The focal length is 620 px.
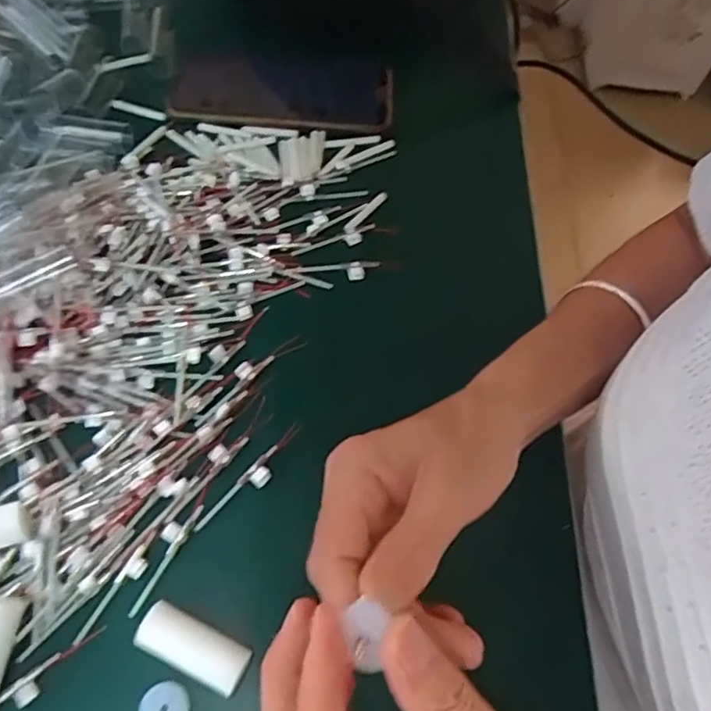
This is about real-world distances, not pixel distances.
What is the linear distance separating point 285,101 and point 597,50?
1.424 meters

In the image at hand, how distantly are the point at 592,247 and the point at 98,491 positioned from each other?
1417mm

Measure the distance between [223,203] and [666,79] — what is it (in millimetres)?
1509

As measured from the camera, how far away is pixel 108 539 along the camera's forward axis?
0.988 ft

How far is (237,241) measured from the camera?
399 mm

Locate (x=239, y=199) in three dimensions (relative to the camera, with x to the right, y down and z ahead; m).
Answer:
(-0.078, -0.105, 0.413)

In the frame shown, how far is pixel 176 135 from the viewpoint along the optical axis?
43.8 cm

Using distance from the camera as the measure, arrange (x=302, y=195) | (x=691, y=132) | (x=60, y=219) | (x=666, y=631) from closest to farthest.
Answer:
(x=666, y=631)
(x=60, y=219)
(x=302, y=195)
(x=691, y=132)

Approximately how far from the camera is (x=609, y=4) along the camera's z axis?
59.97 inches

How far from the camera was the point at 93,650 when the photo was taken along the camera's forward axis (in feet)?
0.922

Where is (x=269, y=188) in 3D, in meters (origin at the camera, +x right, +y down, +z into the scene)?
(-0.060, -0.114, 0.423)

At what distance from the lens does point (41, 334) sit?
0.344 metres

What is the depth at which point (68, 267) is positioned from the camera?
0.347 m

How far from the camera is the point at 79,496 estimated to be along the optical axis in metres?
0.308

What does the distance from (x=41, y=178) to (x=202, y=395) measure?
0.191m

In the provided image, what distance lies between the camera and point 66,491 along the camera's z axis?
307mm

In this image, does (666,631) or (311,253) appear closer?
(666,631)

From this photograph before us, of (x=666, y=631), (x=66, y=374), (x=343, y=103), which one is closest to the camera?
(x=666, y=631)

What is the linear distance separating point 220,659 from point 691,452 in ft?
0.707

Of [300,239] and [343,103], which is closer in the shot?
[300,239]

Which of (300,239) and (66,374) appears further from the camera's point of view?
(300,239)

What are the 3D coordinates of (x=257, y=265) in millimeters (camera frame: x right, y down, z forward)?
(-63, -57, 390)

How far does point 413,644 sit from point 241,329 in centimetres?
22.5
